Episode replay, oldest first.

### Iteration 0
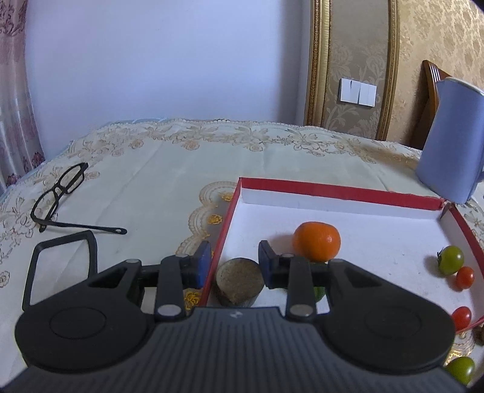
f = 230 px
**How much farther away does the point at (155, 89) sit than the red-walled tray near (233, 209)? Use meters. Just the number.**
0.523


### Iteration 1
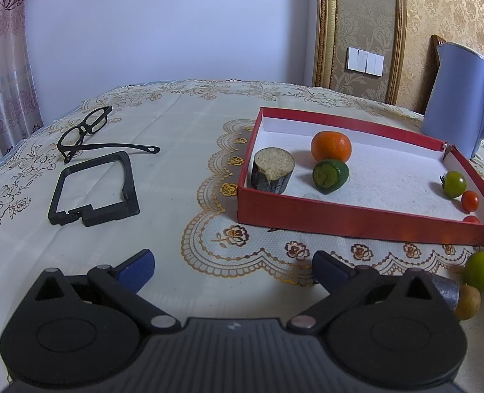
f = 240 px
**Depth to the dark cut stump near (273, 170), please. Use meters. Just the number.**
0.186


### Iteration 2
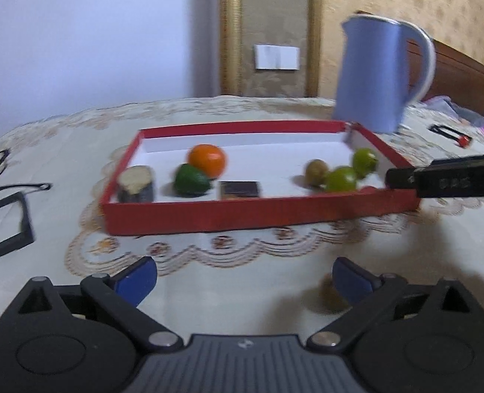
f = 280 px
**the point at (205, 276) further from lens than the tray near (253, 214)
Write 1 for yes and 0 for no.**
0

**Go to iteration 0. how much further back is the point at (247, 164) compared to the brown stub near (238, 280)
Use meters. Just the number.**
0.213

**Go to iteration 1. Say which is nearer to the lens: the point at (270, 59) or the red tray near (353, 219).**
red tray near (353, 219)


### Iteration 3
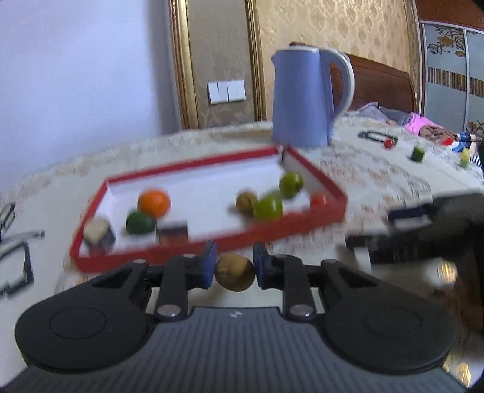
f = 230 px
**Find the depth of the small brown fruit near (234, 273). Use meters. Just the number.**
0.123

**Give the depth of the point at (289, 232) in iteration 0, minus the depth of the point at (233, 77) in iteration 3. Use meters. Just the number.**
-0.669

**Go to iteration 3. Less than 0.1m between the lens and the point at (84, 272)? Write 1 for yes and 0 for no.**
0

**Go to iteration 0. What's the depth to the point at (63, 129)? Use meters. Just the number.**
0.765

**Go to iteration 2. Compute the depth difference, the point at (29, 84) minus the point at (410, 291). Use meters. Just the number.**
0.607

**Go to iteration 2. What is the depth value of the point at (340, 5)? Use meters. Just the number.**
0.911

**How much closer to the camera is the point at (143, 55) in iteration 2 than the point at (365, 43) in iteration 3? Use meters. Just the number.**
0.442

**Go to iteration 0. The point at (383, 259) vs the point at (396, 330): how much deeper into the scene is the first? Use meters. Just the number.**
0.149

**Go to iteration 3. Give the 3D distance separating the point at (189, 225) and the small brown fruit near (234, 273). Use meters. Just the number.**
0.152

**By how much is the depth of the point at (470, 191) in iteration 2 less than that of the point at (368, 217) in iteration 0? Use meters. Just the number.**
0.112

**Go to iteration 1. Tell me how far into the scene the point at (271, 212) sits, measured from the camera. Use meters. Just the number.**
0.167

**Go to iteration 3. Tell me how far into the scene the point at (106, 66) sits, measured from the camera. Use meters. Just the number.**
0.702

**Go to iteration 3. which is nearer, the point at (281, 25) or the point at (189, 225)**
point at (189, 225)

